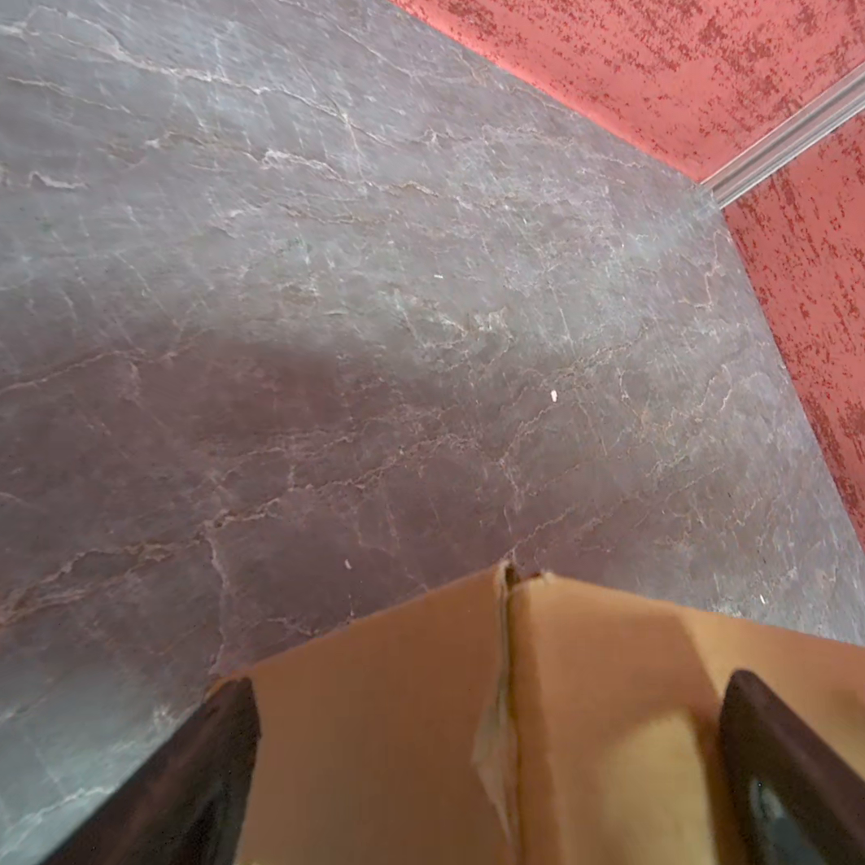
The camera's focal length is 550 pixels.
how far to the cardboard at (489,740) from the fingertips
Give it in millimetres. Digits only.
20

